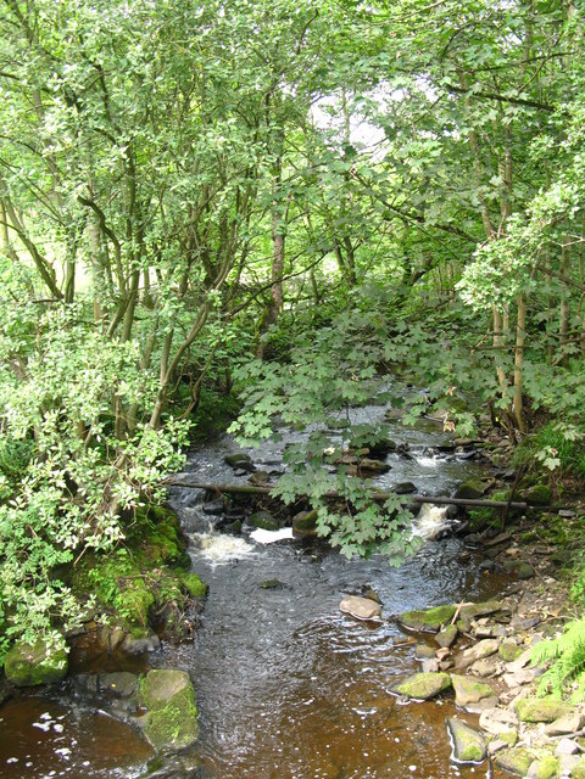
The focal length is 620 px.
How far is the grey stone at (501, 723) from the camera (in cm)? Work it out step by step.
Endpoints: (478, 721), (518, 721)
True size ≈ 37.8 cm
Size in pixels = 518 - 478 = 40 px
Distance = focal length · true size / size in pixels = 620 · 37.8 / 40 = 585.9 cm
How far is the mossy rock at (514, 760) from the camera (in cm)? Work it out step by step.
Endpoints: (495, 755), (526, 773)
True size ≈ 32.0 cm
Size in pixels = √((526 - 495)² + (773 - 755)²) = 36 px
Distance = focal length · true size / size in pixels = 620 · 32.0 / 36 = 551.1 cm
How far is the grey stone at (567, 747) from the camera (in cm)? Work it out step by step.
Endpoints: (555, 749), (584, 748)
True size ≈ 25.1 cm
Size in pixels = √((584 - 555)² + (749 - 748)²) = 29 px
Distance = focal length · true size / size in pixels = 620 · 25.1 / 29 = 536.6 cm
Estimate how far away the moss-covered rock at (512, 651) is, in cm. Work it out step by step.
Endpoints: (498, 649), (523, 649)
True size ≈ 28.1 cm
Size in pixels = 523 - 498 = 25 px
Distance = focal length · true size / size in pixels = 620 · 28.1 / 25 = 696.9 cm
